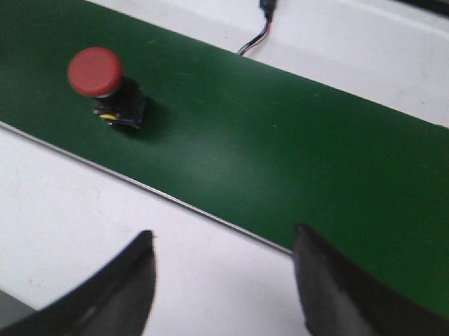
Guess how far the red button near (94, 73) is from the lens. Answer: 24.1 cm
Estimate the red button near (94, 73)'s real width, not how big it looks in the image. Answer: 3.7 cm
